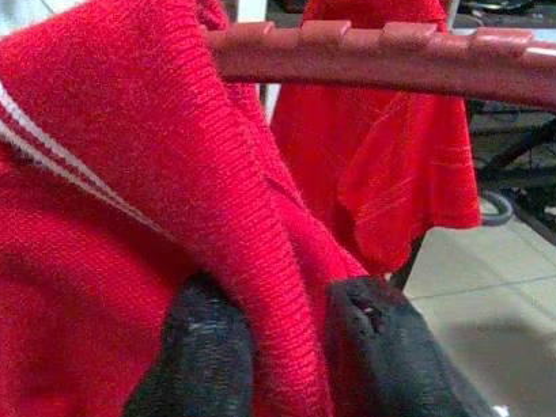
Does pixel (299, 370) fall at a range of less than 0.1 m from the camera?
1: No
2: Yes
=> 2
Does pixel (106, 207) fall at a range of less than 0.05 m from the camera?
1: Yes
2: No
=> 2
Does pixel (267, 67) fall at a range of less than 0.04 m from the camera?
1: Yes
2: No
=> 2
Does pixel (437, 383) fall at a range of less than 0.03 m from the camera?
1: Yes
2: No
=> 2
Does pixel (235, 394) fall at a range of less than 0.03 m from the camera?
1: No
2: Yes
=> 1
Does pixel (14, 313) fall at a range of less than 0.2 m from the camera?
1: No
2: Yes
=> 2
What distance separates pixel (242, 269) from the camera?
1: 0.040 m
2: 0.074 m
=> 2
